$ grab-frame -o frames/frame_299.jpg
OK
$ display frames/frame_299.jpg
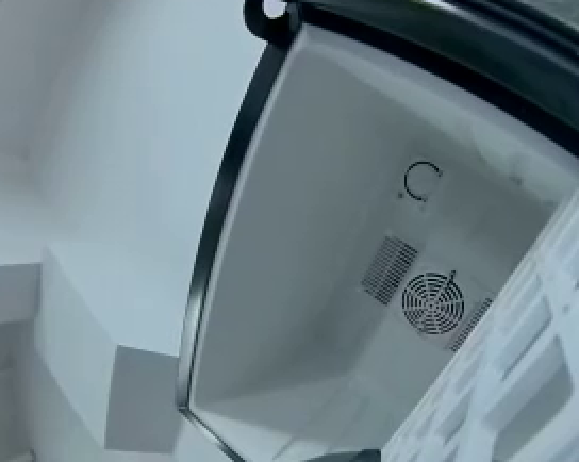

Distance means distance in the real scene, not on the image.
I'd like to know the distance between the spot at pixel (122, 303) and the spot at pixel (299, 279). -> 70.5 cm
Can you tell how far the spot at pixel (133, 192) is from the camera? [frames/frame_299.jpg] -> 91.6 cm
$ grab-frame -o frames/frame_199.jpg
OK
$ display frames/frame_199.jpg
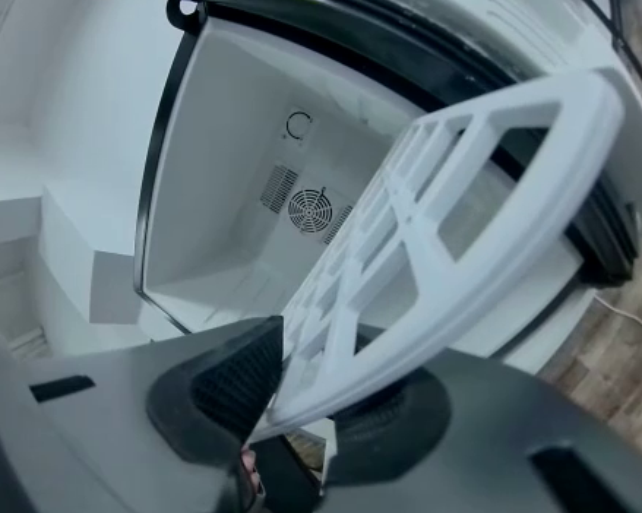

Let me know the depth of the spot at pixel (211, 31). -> 11.0 cm
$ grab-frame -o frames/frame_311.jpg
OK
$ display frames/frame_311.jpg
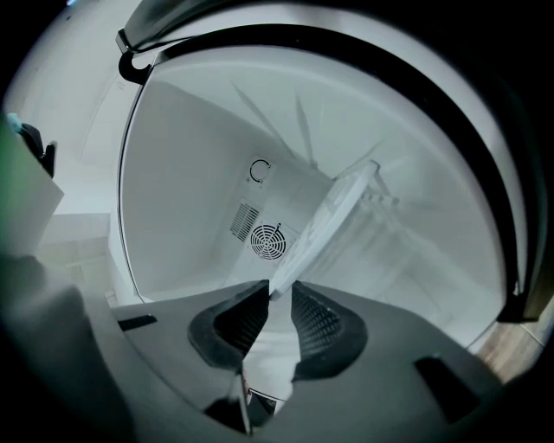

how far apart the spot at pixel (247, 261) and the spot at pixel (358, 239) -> 25.9 cm
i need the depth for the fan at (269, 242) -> 27.6 cm
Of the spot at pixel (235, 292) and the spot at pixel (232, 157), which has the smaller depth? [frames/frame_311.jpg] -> the spot at pixel (235, 292)
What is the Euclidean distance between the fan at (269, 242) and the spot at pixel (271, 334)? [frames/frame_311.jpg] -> 26.1 cm
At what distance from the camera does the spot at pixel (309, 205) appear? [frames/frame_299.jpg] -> 30.1 cm
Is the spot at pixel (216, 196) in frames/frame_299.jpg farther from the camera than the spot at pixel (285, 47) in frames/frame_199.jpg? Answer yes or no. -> yes
